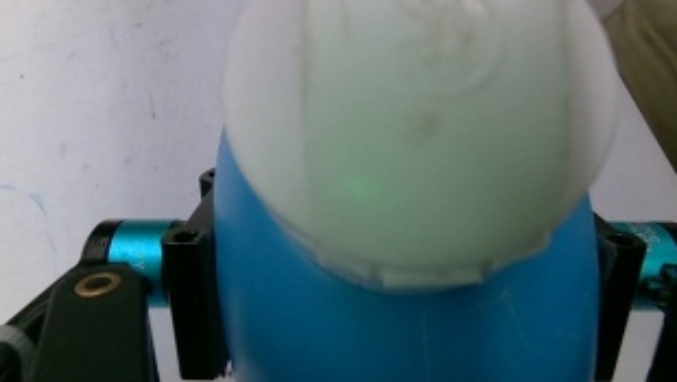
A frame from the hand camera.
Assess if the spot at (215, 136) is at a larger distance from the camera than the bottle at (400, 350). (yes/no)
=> Yes.
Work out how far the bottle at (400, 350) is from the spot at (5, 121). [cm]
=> 26.6
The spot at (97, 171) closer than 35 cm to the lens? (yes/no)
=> Yes.
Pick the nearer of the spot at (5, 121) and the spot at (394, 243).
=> spot at (394, 243)
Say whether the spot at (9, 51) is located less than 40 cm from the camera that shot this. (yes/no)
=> Yes.
